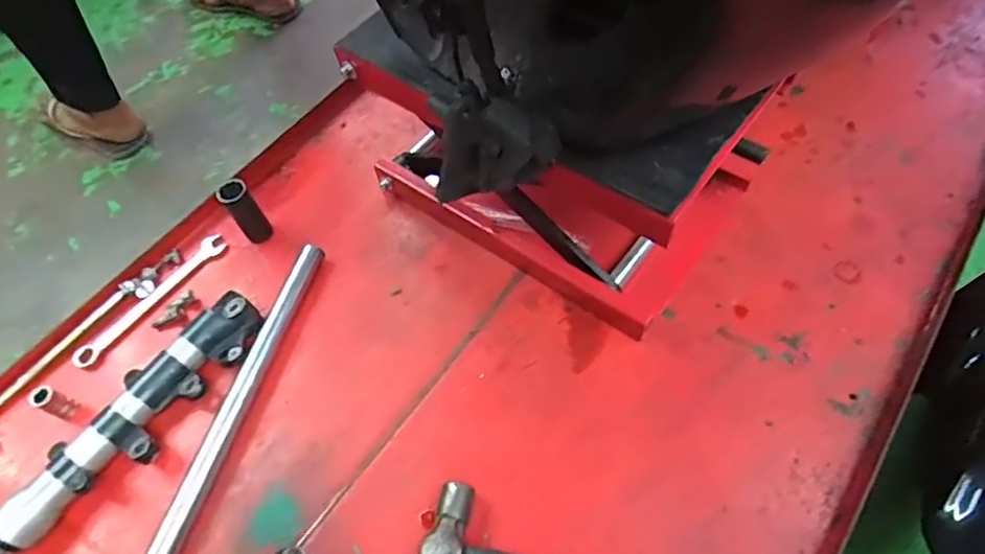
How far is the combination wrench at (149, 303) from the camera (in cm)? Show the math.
Edge pixels: (74, 366), (223, 237)
Actual size across the view ≈ 21.8 cm
Size in pixels = √((223 - 74)² + (366 - 237)²) = 197 px
Focal length ≈ 600 px
Distance from the camera = focal length × actual size / size in pixels = 600 × 21.8 / 197 = 66.4 cm
